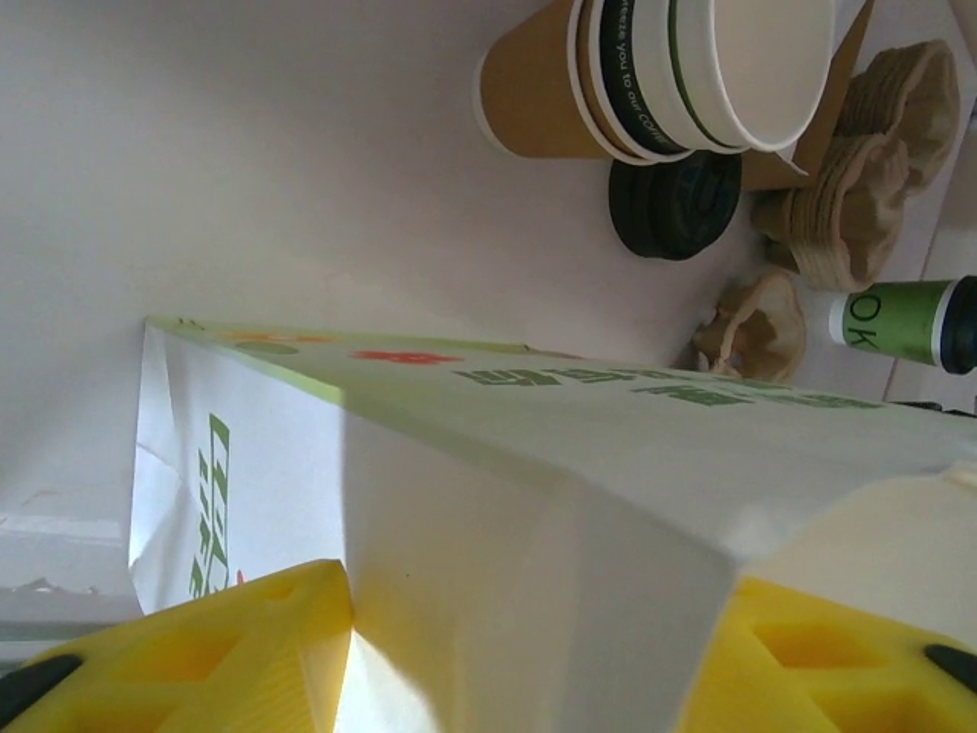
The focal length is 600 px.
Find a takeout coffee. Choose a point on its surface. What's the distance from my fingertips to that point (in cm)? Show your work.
Where the fingertips would meet: at (499, 589), depth ~ 9.4 cm
Takeout coffee: at (901, 321), depth ~ 54.6 cm
Ahead = object depth - fingertip depth = 54.6 - 9.4 = 45.2 cm
Right of the fingertips ~ 37.7 cm
Down from the fingertips ~ -7.6 cm
Straight-line distance = sqrt(ahead**2 + right**2 + down**2) = sqrt(45.2**2 + 37.7**2 + (-7.6)**2) = 59.3 cm
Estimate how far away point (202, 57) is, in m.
0.244
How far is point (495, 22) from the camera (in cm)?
32.1
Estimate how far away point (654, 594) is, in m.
0.059
